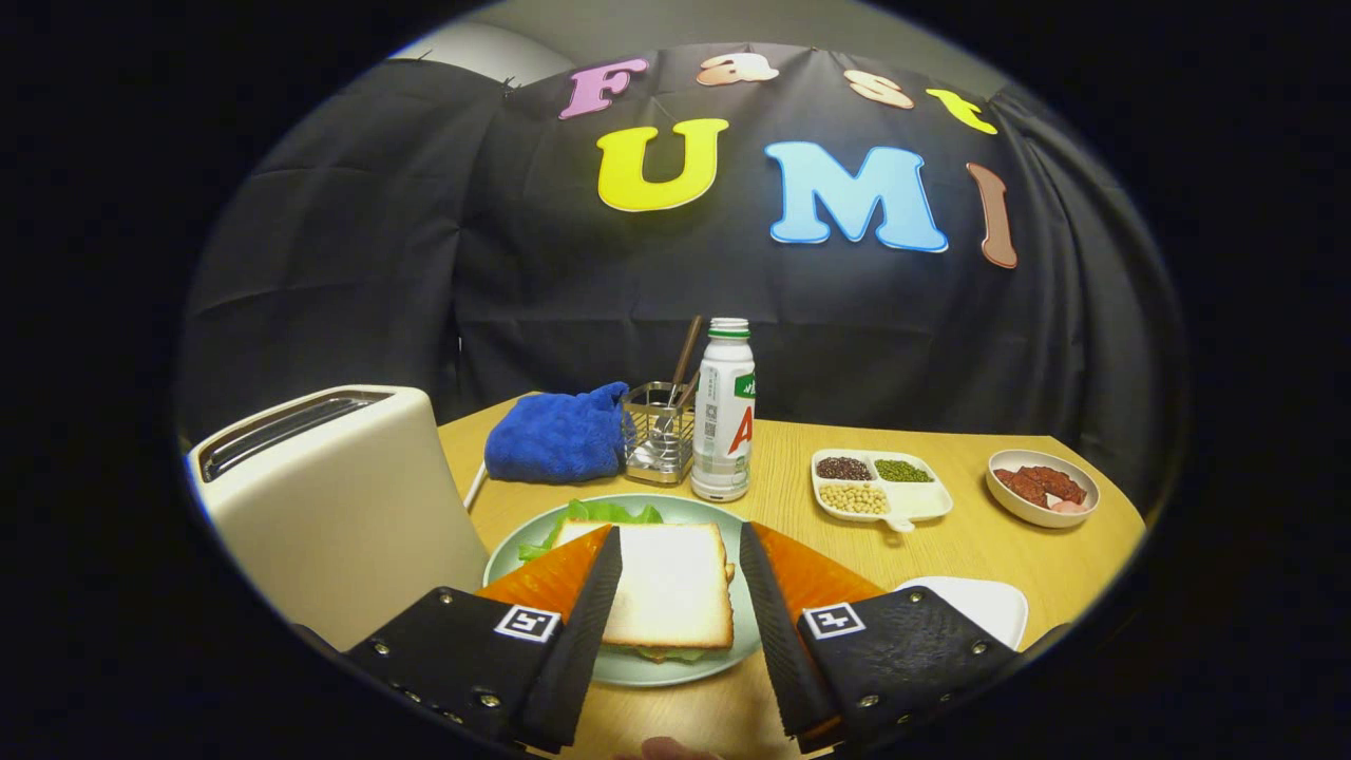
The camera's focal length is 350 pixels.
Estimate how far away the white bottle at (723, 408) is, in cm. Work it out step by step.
Real size ≈ 5.1 cm
Endpoints: (696, 407), (754, 411)
Apparent size = sqrt((754 - 696)^2 + (411 - 407)^2) = 58 px
Depth = focal length * real size / apparent size = 350 * 5.1 / 58 = 30.8 cm
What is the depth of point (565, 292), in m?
0.658
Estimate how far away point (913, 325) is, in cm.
49.8
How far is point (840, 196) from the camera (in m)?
0.480
